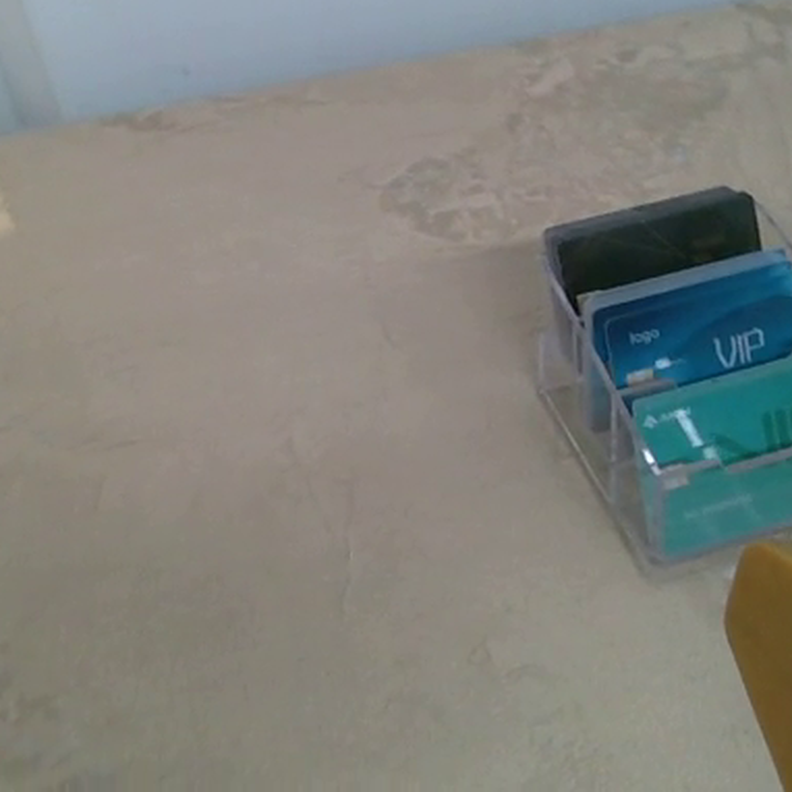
To avoid the blue credit card near (701, 324), the gripper should sidestep left.
For horizontal centring in the image, the teal credit card near (739, 417) has to move to the left.
